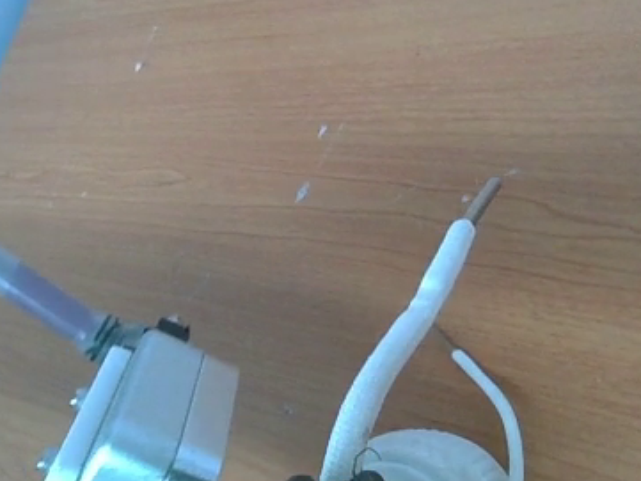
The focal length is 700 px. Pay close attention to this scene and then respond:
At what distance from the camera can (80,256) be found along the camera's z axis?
0.495 metres

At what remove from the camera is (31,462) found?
0.446 m

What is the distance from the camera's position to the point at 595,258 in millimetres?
291

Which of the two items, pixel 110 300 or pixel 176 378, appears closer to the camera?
pixel 176 378

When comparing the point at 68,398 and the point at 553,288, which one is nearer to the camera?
the point at 553,288

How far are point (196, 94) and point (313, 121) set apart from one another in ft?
0.375

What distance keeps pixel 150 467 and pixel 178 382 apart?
0.84 inches

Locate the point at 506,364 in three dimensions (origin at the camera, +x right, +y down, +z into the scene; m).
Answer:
(0.080, 0.053, 0.296)

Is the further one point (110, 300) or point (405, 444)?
point (110, 300)

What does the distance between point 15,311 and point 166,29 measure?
0.242 metres

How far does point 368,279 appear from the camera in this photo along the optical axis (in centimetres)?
35.2

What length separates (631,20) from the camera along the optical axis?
0.321 meters

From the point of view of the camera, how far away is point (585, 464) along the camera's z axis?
265 millimetres

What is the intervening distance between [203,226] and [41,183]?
0.648 feet

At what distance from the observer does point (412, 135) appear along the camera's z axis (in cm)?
36.8

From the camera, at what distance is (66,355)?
1.522 ft

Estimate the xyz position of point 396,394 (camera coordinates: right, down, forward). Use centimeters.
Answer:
(3.5, 7.2, 32.1)

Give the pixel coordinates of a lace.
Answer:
[387,361]
